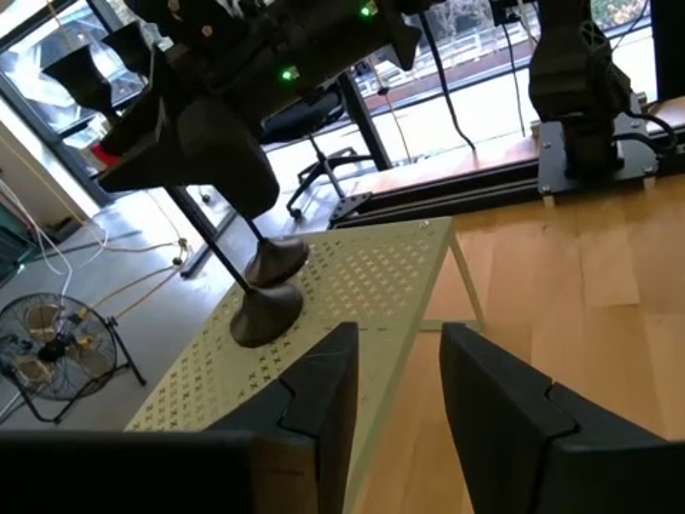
The camera's distance to the spot at pixel 146,304 comes out to 2.79 m.
The distance between the lens and the spot at pixel 361,320 is 0.34 m.
From the viewpoint of this photo, the spot at pixel 133,227 is 4.01 m away.
The vector from the spot at pixel 133,227 to the spot at pixel 361,320 has a length of 4.10 m.
